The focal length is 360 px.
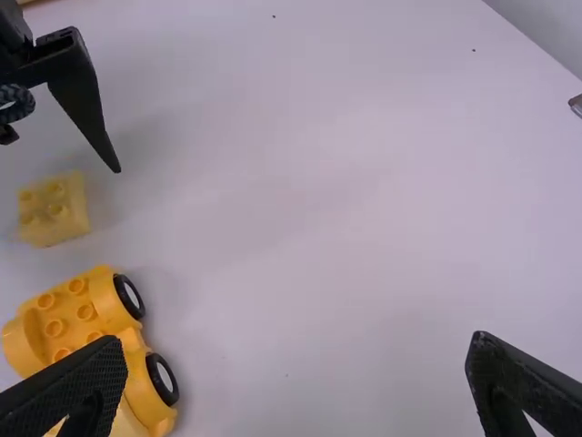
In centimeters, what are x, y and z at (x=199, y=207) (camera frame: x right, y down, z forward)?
(-6.0, -1.0, 23.3)

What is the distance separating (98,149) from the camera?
203 mm

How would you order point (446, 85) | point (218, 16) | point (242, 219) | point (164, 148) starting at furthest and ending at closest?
point (218, 16) → point (446, 85) → point (164, 148) → point (242, 219)

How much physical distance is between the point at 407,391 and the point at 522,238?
0.12 metres

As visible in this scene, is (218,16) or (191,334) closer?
(191,334)

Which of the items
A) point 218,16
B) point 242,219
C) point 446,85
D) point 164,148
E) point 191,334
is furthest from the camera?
point 218,16

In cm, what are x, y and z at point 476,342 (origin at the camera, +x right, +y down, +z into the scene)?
(4.7, 3.1, 9.0)

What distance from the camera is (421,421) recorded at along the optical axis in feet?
0.59

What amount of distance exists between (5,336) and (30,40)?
0.459 feet

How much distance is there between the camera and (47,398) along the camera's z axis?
0.219 feet

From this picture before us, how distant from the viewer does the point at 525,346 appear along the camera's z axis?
195 millimetres

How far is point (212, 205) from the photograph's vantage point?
0.768 ft

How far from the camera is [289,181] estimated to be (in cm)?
24.1

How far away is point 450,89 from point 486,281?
156mm

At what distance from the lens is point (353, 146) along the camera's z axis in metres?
0.25

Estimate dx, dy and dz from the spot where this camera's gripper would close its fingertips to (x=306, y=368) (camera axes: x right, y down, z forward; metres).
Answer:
(0.007, 0.043, 0.095)

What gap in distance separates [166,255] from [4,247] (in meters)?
0.10

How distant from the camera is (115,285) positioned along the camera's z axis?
0.18m

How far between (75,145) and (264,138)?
0.14 meters

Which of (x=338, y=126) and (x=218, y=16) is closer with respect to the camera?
(x=338, y=126)

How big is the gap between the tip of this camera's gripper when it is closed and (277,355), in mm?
105

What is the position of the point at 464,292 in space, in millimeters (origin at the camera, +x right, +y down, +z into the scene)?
(101, 41, 208)

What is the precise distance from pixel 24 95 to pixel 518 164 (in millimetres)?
293

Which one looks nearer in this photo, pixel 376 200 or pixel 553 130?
pixel 376 200

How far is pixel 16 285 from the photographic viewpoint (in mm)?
211

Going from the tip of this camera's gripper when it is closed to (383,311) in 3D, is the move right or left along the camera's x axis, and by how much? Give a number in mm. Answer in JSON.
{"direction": "right", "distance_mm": 51}

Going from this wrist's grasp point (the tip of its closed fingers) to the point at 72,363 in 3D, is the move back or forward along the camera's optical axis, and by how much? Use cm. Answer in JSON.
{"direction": "back", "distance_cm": 2.0}
